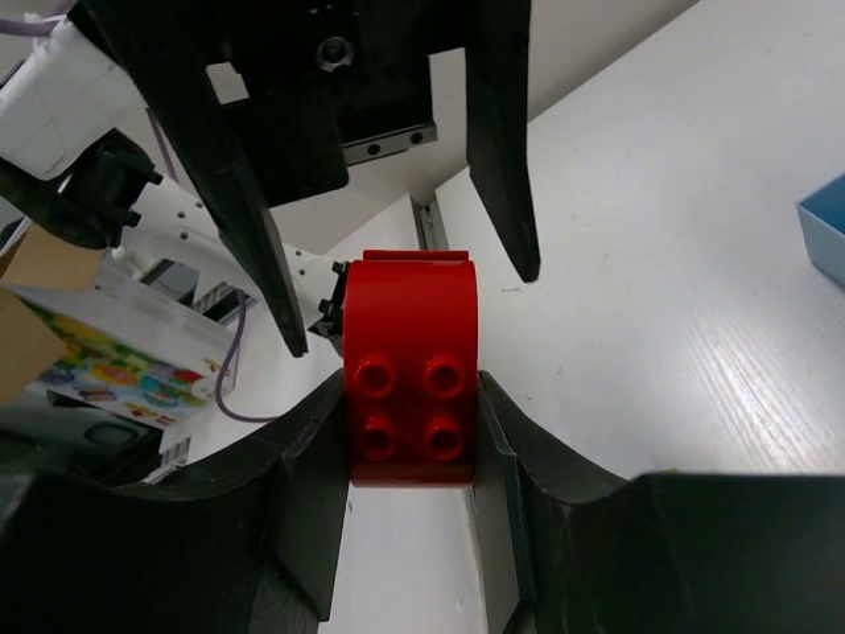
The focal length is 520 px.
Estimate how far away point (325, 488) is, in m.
0.103
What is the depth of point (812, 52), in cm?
50.9
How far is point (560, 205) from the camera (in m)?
0.618
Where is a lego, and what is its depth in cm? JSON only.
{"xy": [412, 300], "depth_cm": 12.3}
